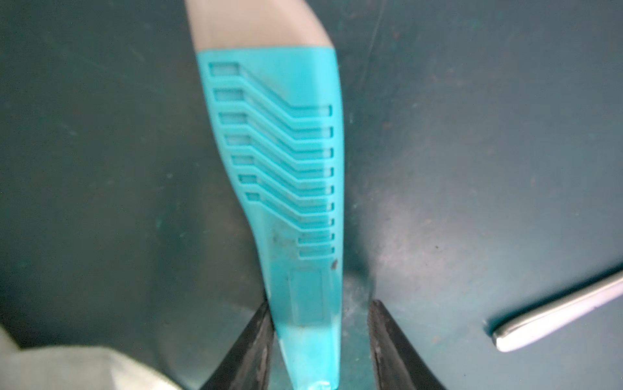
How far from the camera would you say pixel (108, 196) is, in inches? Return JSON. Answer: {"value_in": 2.8}
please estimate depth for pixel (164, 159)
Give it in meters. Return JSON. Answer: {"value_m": 0.068}
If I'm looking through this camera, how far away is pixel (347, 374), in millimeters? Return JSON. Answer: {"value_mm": 116}
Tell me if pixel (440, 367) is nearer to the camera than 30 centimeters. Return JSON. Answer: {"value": true}
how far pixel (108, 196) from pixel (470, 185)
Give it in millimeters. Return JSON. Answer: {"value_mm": 126}
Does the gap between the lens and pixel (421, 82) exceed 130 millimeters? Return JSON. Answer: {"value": false}
